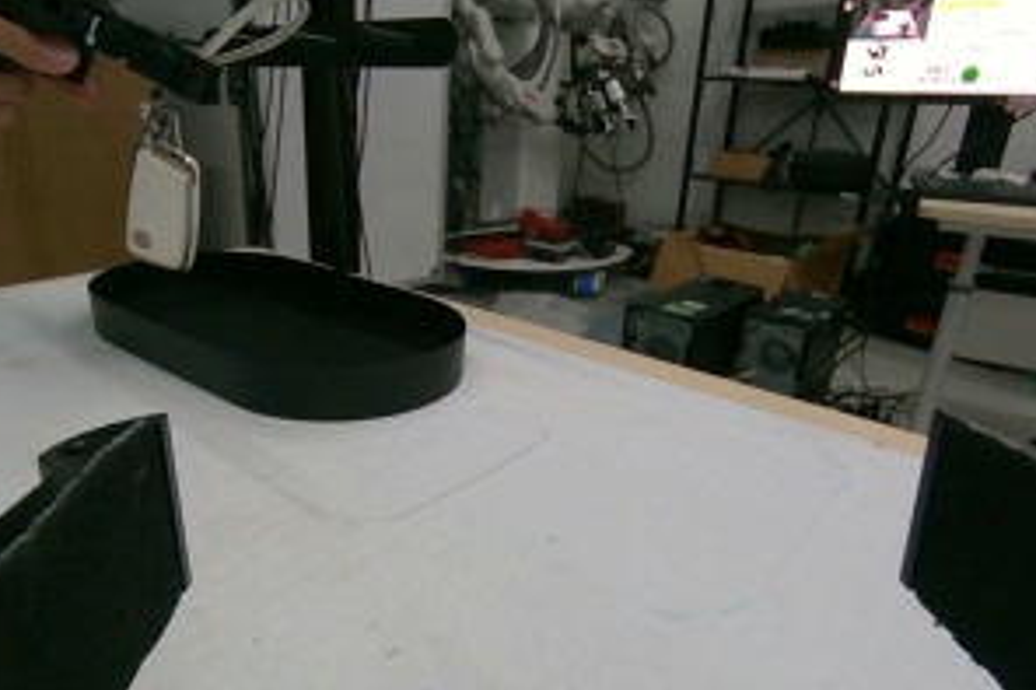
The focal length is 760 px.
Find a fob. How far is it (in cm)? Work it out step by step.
Pixel: (159, 204)
Endpoints: (160, 263), (171, 110)
Span in pixels = √((171 − 160)² + (263 − 110)²) = 153 px
Physical span ≈ 8.3 cm
Depth = focal length × physical span / span in pixels = 760 × 8.3 / 153 = 41.2 cm
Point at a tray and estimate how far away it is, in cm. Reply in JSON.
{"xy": [281, 334], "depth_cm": 52.5}
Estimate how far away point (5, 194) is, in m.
1.935
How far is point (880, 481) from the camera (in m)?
0.357
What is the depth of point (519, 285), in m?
3.231
